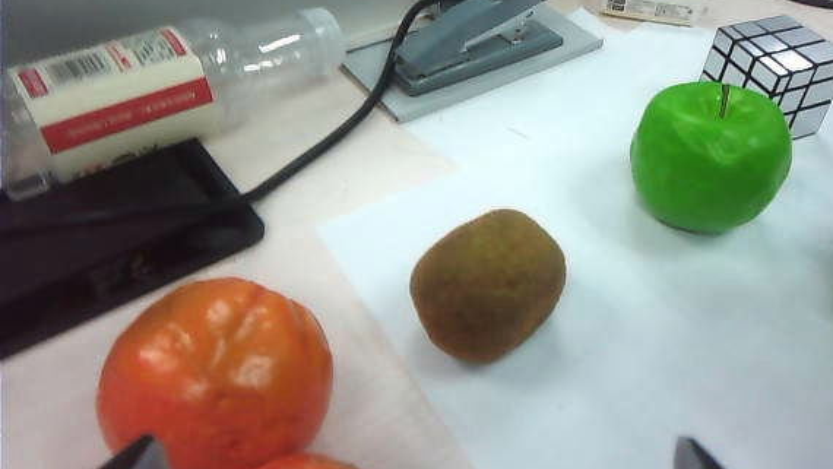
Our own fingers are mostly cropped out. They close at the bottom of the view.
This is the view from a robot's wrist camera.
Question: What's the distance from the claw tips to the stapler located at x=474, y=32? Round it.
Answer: The gap is 37 cm.

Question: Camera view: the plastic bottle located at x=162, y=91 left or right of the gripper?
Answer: Left.

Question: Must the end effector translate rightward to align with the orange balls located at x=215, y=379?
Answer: nope

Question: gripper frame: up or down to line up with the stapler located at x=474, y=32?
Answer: In the gripper frame, pointing straight at the stapler located at x=474, y=32 requires the gripper to move down.

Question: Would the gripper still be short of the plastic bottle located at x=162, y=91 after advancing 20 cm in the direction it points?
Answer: yep

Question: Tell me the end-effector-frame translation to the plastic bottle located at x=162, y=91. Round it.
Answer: It's 16 cm to the left, 5 cm down and 26 cm forward in the gripper's frame.

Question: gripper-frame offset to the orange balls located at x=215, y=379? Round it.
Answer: In the gripper's frame, the offset from the fingertips to the orange balls located at x=215, y=379 is 8 cm to the left, 8 cm down and 9 cm forward.

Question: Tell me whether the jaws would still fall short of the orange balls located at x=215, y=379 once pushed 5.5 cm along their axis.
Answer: yep

